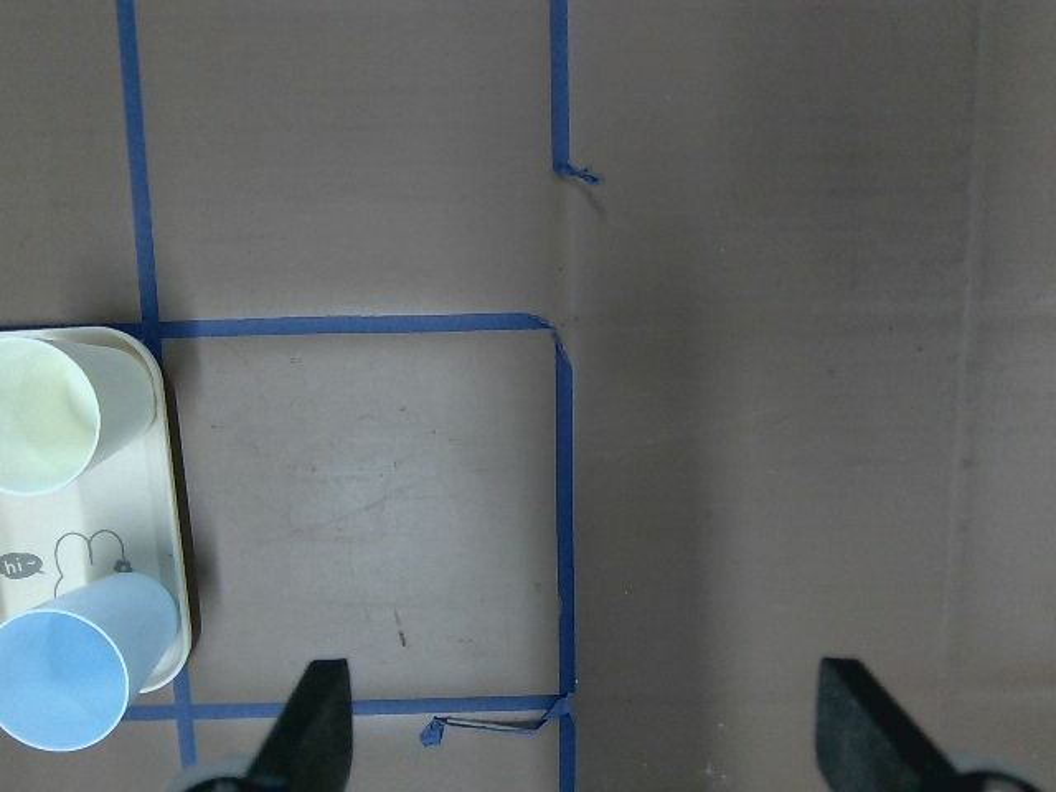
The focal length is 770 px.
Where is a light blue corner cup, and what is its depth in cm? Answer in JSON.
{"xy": [78, 655], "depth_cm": 44.8}
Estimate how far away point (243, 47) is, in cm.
42.7
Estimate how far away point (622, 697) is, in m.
0.483
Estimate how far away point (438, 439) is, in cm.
45.9
